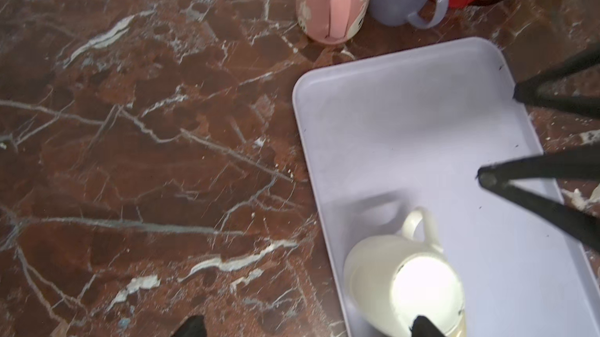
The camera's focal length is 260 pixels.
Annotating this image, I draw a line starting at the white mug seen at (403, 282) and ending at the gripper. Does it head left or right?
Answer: left
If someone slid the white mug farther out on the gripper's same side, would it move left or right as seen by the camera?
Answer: right
